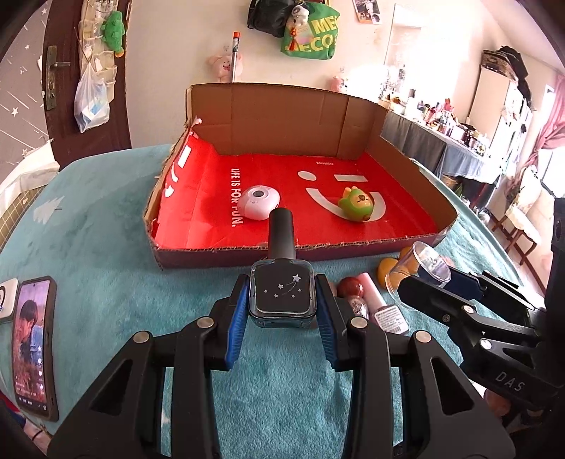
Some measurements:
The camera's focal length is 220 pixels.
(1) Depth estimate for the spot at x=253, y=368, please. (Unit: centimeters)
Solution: approx. 14 cm
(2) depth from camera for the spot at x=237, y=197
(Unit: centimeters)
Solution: approx. 29 cm
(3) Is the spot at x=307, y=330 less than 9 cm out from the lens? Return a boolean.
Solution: false
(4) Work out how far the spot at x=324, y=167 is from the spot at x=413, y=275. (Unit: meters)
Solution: approx. 0.32 m
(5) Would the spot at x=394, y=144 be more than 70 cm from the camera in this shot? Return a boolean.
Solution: true
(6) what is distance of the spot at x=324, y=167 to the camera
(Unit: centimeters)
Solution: approx. 40 cm
